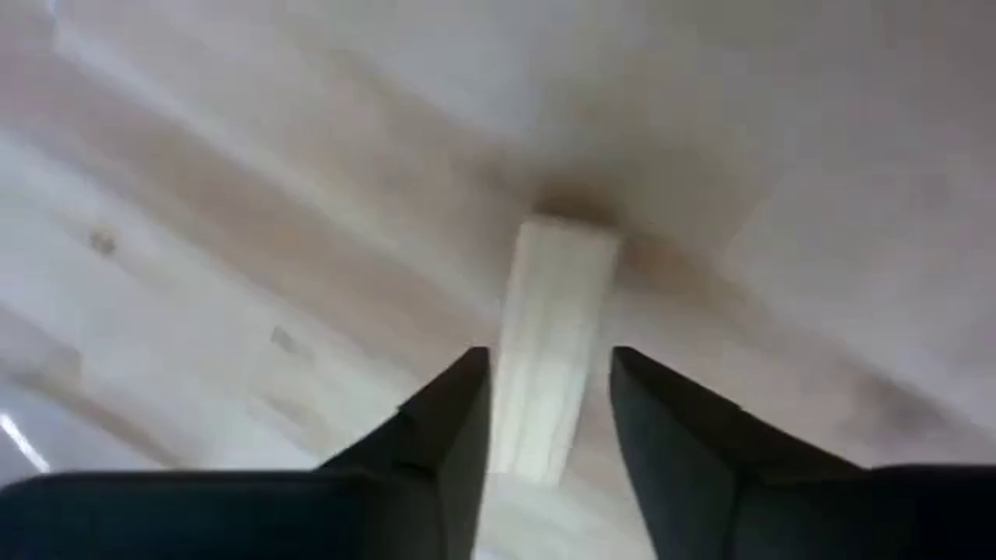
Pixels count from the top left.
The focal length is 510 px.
### how much sideways and how much vertical for the gripper to target the plain light-wood block at pixel (556, 313)
Shift 0.3 cm right and 0.5 cm up.

### What's the along-axis gap between the gripper tips and the plain light-wood block at pixel (556, 313)?
Looks like 2.2 cm.

